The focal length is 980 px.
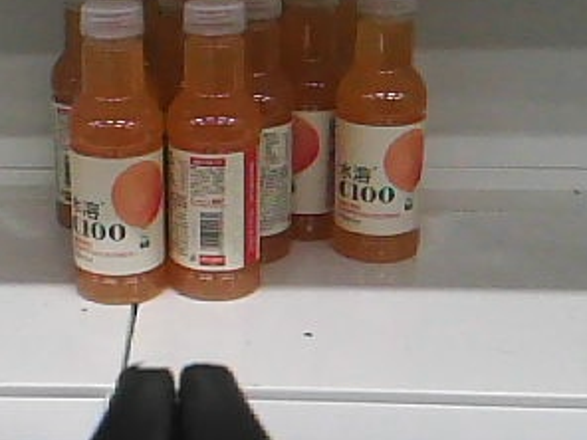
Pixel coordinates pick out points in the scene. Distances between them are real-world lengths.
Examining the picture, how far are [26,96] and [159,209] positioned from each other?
0.258 m

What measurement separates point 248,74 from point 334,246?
16.3 centimetres

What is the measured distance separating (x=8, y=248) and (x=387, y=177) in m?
0.285

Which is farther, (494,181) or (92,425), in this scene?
(494,181)

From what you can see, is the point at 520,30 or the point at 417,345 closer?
the point at 417,345

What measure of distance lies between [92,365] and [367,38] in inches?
11.51

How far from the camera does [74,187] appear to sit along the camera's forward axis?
0.631 metres

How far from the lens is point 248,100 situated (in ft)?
2.072

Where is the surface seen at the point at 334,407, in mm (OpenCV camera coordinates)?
(22, 104, 555)

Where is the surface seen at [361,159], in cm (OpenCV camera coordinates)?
(4.7, -4.3, 70.2)

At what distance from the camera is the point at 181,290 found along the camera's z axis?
2.172ft

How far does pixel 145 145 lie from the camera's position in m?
0.617

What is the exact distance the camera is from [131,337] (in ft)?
2.005

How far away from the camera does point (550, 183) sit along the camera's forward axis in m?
0.882

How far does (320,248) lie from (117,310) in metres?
0.174

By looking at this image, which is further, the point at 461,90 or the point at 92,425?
the point at 461,90

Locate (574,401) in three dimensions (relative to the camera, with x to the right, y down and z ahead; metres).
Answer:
(0.151, 0.099, 0.566)

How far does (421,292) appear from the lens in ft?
2.250

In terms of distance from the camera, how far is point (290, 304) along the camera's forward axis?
0.662m

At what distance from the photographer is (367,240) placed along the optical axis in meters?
0.723

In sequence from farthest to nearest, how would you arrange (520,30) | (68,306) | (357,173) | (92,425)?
1. (520,30)
2. (357,173)
3. (68,306)
4. (92,425)

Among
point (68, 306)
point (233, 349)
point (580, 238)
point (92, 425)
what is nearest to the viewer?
point (92, 425)

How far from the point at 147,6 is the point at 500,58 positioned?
31.2 centimetres
